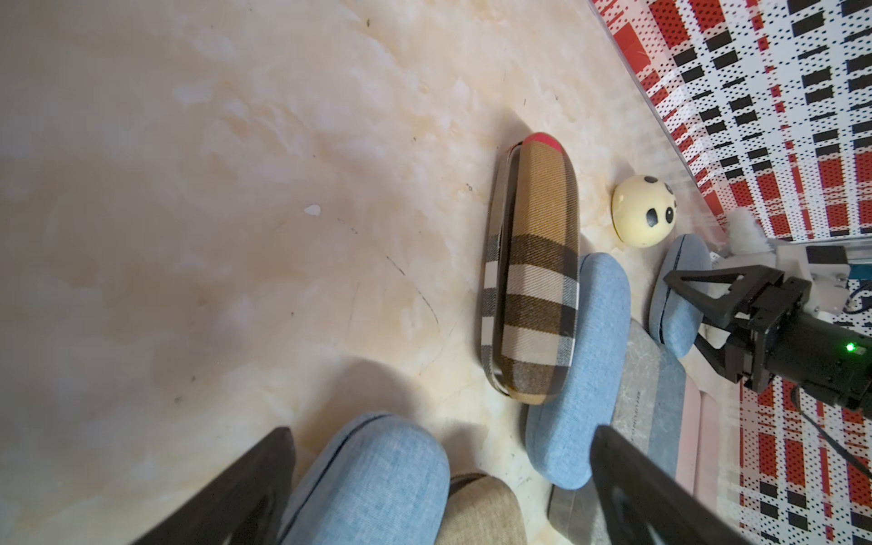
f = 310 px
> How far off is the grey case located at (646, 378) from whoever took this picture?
25.9 cm.
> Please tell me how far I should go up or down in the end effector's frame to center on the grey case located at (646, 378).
Down by 10.5 cm.
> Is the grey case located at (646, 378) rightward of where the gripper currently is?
Yes.
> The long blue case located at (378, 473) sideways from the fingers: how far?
Left by 2.4 cm.
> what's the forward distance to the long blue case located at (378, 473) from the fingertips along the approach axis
0.9 cm.
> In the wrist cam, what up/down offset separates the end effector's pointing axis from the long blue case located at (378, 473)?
Down by 2.9 cm.
